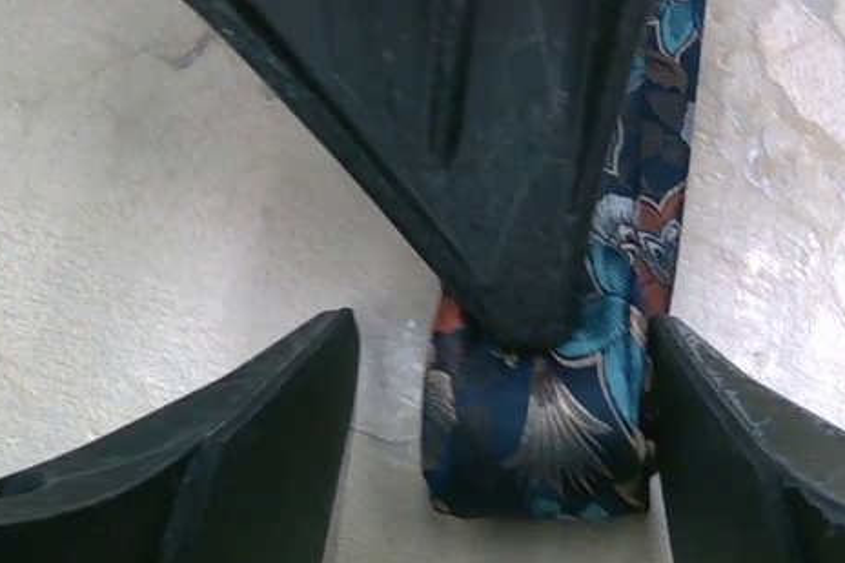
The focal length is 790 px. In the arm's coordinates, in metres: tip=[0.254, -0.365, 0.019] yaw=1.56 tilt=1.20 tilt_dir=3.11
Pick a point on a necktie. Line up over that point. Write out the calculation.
Necktie: at (536, 416)
Where the gripper would land: (499, 335)
Offset right in the image ≈ 0.006 m
Offset up in the image ≈ -0.016 m
Image right, in the arm's axes = (cos(yaw), sin(yaw)) = (cos(1.56), sin(1.56)) = (0.011, 1.000)
Image up, in the arm's axes = (-sin(yaw), cos(yaw)) = (-1.000, 0.011)
Move = offset right * image right + offset up * image up = 0.006 * (0.011, 1.000) + (-0.016) * (-1.000, 0.011) = (0.016, 0.006) m
Target = tip + move = (0.254, -0.365) + (0.016, 0.006) = (0.270, -0.359) m
Length of the move = sqrt(0.016^2 + 0.006^2) = 0.017 m
Lined up to begin with (within 0.02 m)? 0.017 < 0.02, so yes
